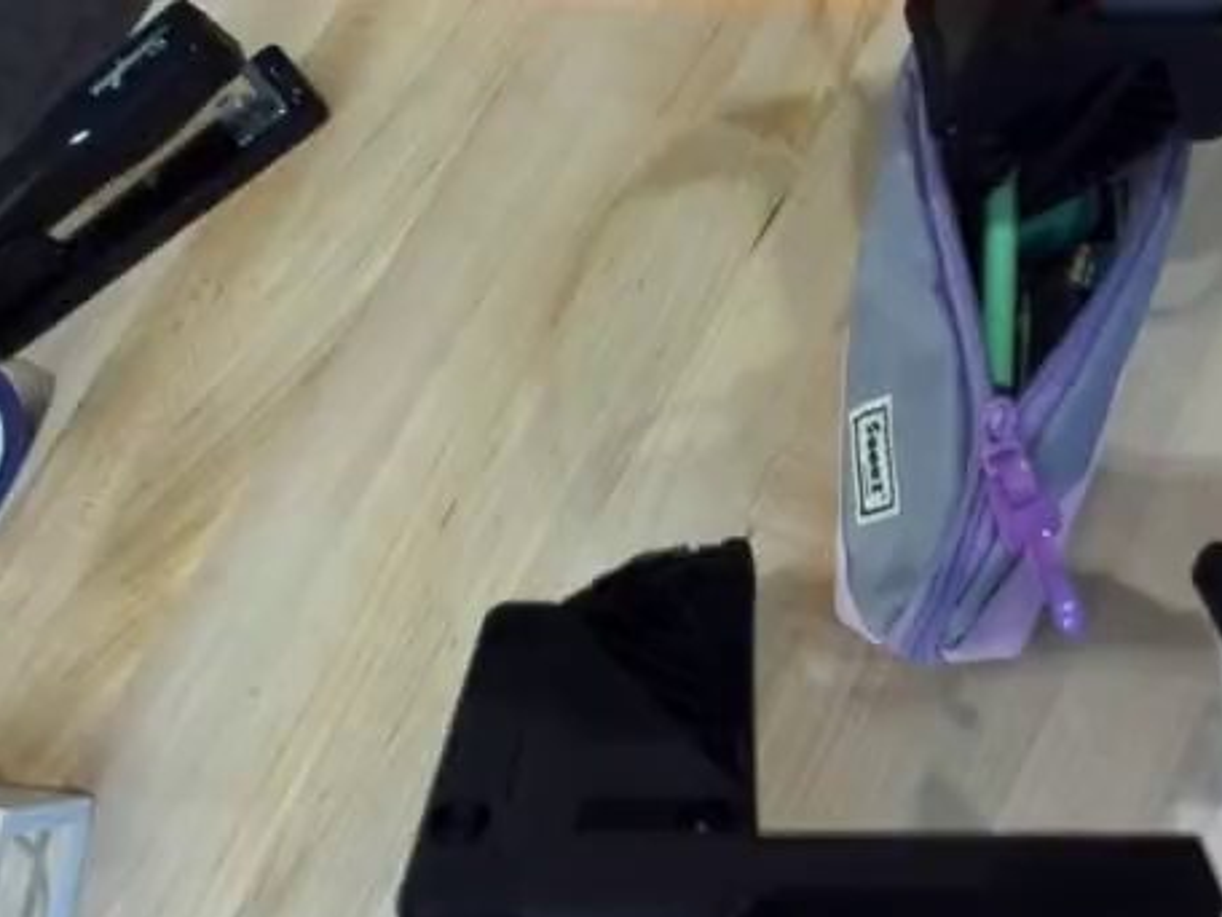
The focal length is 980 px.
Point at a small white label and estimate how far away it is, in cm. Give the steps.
Position in the image: (874, 459)
Endpoints: (869, 401), (877, 522)
Size in the image = √((877 − 869)² + (522 − 401)²) = 121 px
True size ≈ 4.0 cm
Distance = focal length × true size / size in the image = 980 × 4.0 / 121 = 32.4 cm
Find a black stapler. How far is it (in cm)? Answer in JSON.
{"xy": [124, 162], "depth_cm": 39.8}
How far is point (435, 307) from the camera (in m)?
0.409
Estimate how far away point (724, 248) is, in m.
0.399
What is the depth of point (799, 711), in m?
0.359
